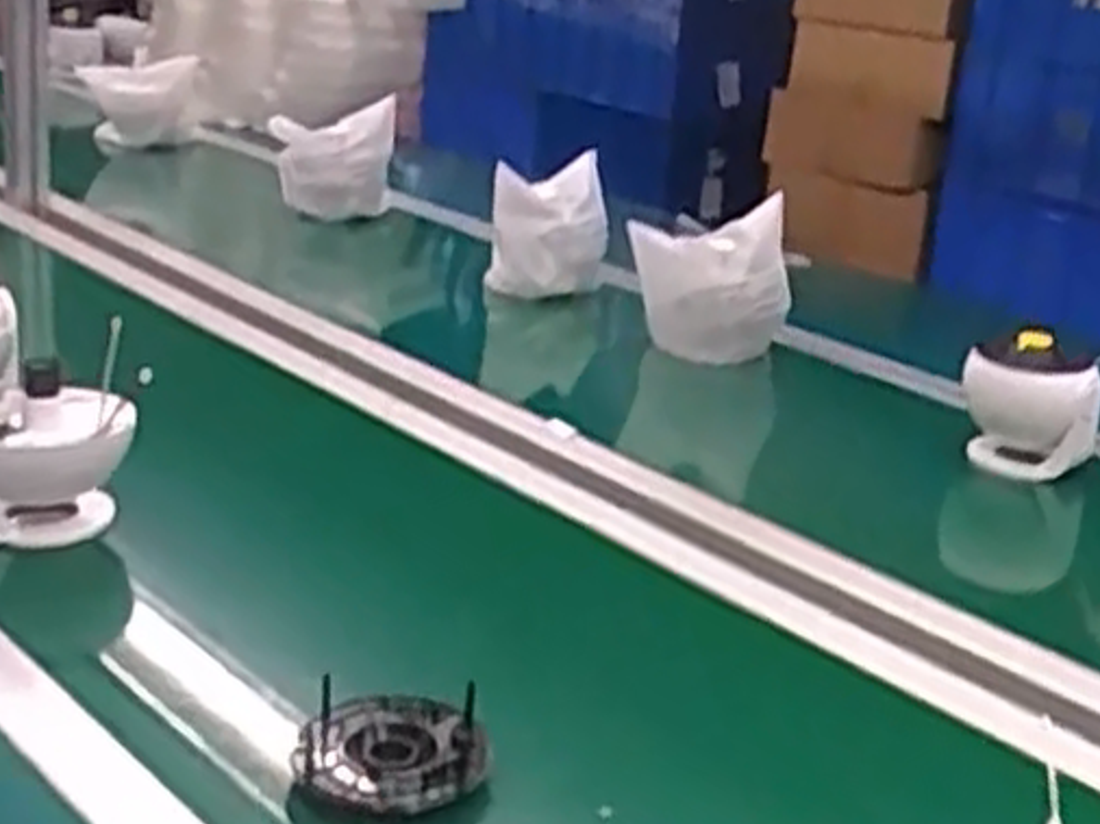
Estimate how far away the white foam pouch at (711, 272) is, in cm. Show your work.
Edges: (759, 203), (758, 357)
Real span ≈ 16.2 cm
Span in the image = √((759 − 758)² + (357 − 203)²) = 154 px
Focal length ≈ 1480 px
Depth = focal length × real span ÷ span in the image = 1480 × 16.2 ÷ 154 = 155.7 cm
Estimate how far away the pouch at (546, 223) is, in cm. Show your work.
Edges: (585, 151), (584, 293)
Real span ≈ 17.0 cm
Span in the image = √((585 − 584)² + (293 − 151)²) = 142 px
Depth = focal length × real span ÷ span in the image = 1480 × 17.0 ÷ 142 = 177.2 cm
